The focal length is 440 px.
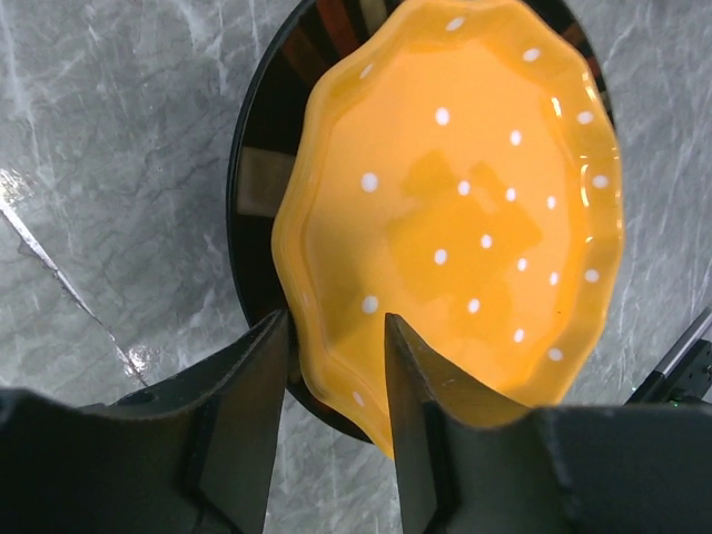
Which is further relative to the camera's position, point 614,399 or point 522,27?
point 614,399

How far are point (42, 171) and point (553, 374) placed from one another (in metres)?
0.24

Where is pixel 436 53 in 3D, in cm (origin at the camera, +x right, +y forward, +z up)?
(3.3, 17.4, 8.7)

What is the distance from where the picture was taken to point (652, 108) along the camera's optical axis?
1.155ft

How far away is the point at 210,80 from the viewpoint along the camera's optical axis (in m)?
0.18

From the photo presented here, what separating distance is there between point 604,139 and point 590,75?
0.111 ft

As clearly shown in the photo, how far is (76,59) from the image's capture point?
152mm

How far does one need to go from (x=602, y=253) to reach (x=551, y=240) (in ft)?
0.11

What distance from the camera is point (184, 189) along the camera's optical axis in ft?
0.58

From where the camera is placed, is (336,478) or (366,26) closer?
(366,26)

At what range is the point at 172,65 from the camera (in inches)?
6.62

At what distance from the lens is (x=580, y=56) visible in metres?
0.20

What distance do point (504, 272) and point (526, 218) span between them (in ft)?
0.10

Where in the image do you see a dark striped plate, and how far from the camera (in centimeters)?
(260, 178), 15.1 centimeters

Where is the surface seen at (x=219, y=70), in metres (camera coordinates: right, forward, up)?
(-0.055, 0.177, 0.082)

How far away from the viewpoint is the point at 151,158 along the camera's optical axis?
0.558 ft

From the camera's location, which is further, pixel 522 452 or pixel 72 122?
pixel 72 122

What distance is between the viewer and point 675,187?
39.6 centimetres
